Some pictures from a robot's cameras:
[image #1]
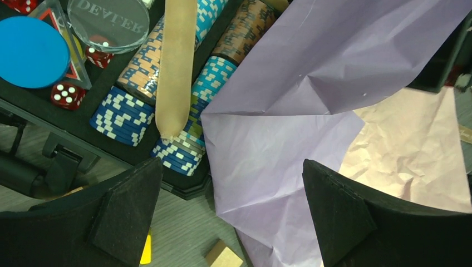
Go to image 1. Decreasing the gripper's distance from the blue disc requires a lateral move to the left.
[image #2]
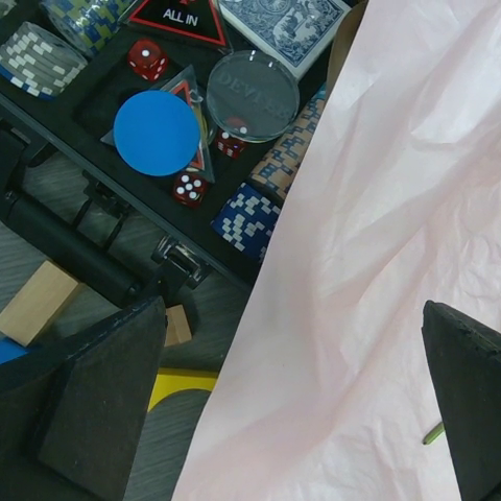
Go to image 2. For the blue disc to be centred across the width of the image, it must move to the right.
